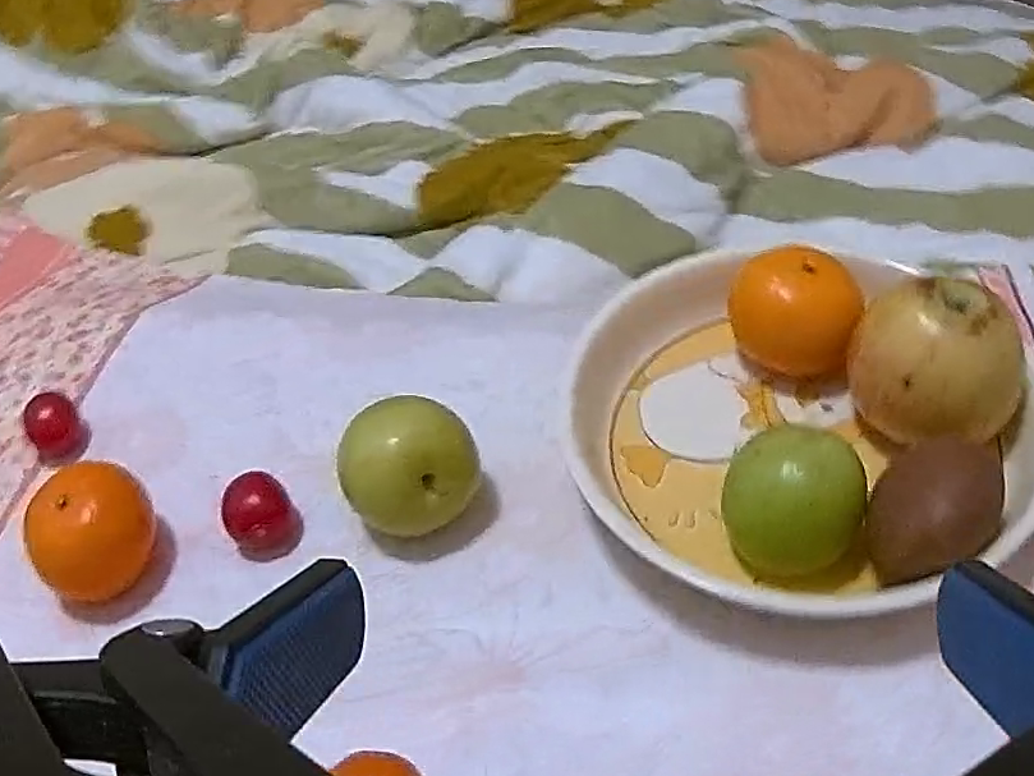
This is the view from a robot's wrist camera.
**Question:** Which object has the greater depth, the green apple at <407, 450> or the plate? Tell me briefly.
**Answer:** The plate is farther.

**Question:** Is the green apple at <407, 450>'s width bigger than 100mm?
**Answer:** No.

**Question:** How far into the scene is the kiwi, counting from the camera? Tell me briefly.
**Answer:** Depth: 307mm.

